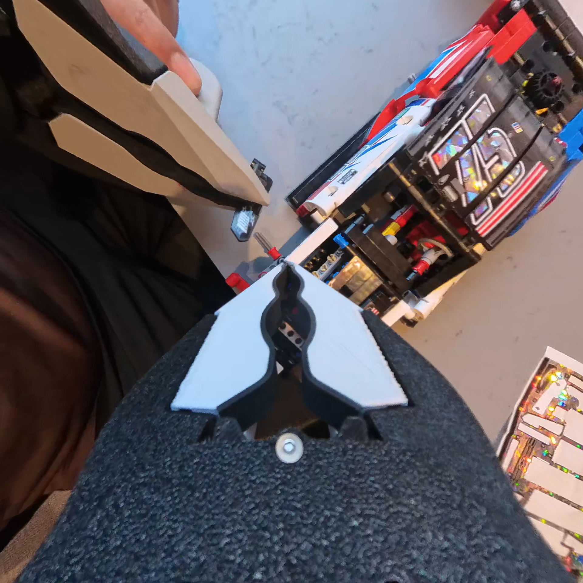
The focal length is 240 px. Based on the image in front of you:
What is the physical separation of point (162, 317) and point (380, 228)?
0.843ft

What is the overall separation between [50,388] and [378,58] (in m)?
0.373

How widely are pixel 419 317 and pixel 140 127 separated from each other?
0.181 metres

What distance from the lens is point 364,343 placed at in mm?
83

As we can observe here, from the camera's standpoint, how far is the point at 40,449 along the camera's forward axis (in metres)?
0.199

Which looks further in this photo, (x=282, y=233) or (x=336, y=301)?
(x=282, y=233)

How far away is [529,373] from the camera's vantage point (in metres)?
0.222

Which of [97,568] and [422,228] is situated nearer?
[97,568]

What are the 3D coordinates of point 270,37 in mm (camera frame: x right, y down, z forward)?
(-16, -187, 180)

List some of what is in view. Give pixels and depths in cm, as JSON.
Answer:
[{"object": "sticker sheet", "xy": [549, 441], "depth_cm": 22.3}, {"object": "car", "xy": [441, 195], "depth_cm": 12.8}, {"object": "grey table", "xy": [315, 79], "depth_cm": 18.5}, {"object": "red-tipped axle", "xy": [266, 246], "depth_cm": 18.1}]

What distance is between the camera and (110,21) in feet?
0.258

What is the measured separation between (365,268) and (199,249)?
30.8 centimetres

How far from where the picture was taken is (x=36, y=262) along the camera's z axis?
0.226 m

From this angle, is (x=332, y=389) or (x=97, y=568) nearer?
(x=97, y=568)

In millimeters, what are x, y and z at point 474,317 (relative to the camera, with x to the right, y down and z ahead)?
(159, 22, 213)

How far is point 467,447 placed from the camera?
0.183 feet

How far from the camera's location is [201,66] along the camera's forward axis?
0.406 ft

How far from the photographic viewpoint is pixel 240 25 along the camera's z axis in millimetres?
177
